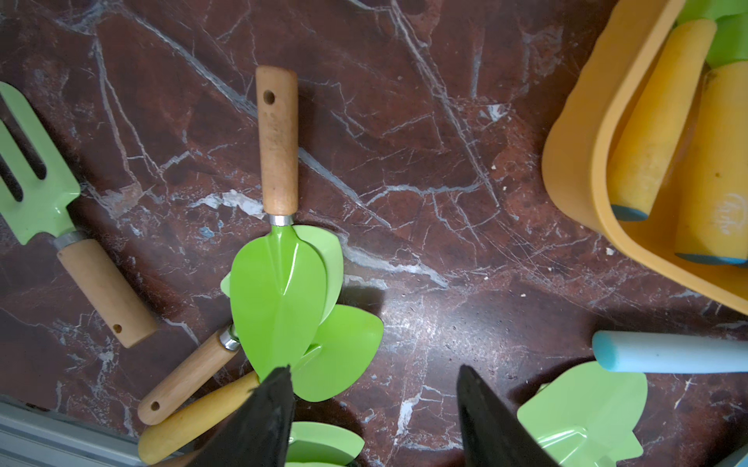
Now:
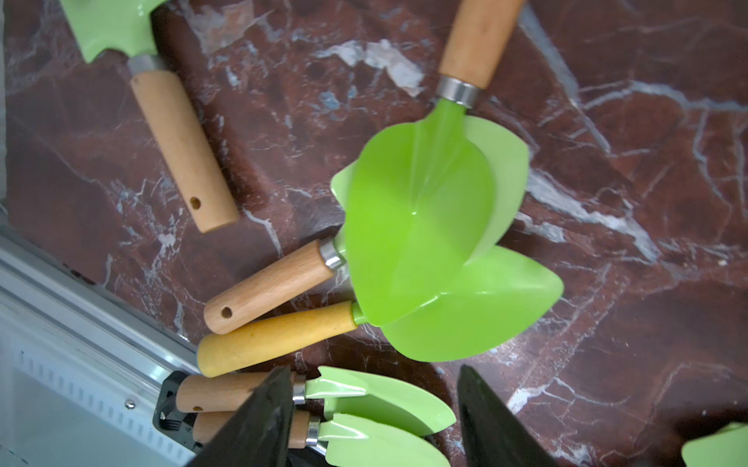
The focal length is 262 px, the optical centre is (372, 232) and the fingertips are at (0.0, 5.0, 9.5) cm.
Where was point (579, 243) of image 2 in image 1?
[398, 286]
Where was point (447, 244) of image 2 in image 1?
[306, 311]
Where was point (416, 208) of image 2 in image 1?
[284, 290]
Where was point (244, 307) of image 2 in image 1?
[168, 397]
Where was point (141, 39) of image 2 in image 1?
[62, 223]
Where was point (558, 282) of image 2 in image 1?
[380, 321]
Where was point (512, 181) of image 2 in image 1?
[334, 261]
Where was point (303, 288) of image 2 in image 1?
[213, 370]
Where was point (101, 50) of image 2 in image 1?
[32, 235]
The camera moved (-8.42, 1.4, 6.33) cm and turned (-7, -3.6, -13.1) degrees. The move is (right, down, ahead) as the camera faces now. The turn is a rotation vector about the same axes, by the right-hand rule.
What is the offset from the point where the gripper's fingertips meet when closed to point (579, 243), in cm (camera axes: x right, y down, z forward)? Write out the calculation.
Same point in image 1: (398, 286)
Lens distortion: small
Corrected for the turn = (398, 286) rotated by (7, 3.6, 13.1) degrees = (405, 260)
Parallax in x = 405 - 579 = -174 px
Pixels from centre = 405 - 372 = 33 px
Depth = (focal length * move right - pixels from centre * move ahead) / parallax = (262 * (-8.42) - 33 * 6.33) / (-174) = (-2206.04 - 208.89) / (-174) = -2414.93 / (-174) = 13.9 cm
Right of the camera = (x - centre x) * depth / focal length = (579 - 372) * 13.9 / 262 = 11.0 cm
Down from the camera = (y - centre y) * depth / focal length = (243 - 232) * 13.9 / 262 = 0.6 cm
Offset = (right, down, depth) - fingertips = (11.0, 0.6, 13.9) - (0.0, 5.0, 9.5) = (11.0, -4.4, 4.4) cm
Would closing now pinch that exact spot? no
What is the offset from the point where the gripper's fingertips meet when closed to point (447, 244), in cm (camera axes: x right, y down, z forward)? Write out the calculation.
Same point in image 1: (306, 311)
Lens distortion: small
Corrected for the turn = (306, 311) rotated by (7, 3.6, 13.1) degrees = (313, 262)
Parallax in x = 313 - 447 = -134 px
Pixels from centre = 313 - 372 = -59 px
Depth = (focal length * move right - pixels from centre * move ahead) / parallax = (262 * (-8.42) - (-59) * 6.33) / (-134) = (-2206.04 - (-373.47)) / (-134) = -1832.57 / (-134) = 13.7 cm
Right of the camera = (x - centre x) * depth / focal length = (447 - 372) * 13.7 / 262 = 3.9 cm
Down from the camera = (y - centre y) * depth / focal length = (244 - 232) * 13.7 / 262 = 0.6 cm
Offset = (right, down, depth) - fingertips = (3.9, 0.6, 13.7) - (0.0, 5.0, 9.5) = (3.9, -4.4, 4.2) cm
Would closing now pinch that exact spot? no
